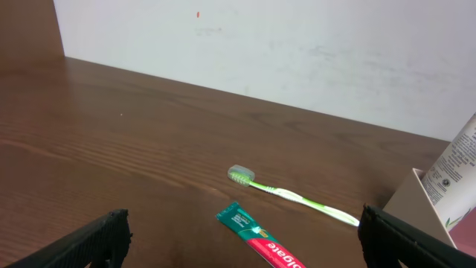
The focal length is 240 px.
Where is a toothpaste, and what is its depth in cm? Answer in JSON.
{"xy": [233, 217], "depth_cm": 29.1}
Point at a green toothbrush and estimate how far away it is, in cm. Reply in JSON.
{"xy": [240, 174], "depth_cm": 35.5}
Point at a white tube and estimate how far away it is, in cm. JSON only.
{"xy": [448, 181], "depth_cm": 24.2}
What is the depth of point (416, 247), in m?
0.065
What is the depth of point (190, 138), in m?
0.429
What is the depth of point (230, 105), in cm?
56.7
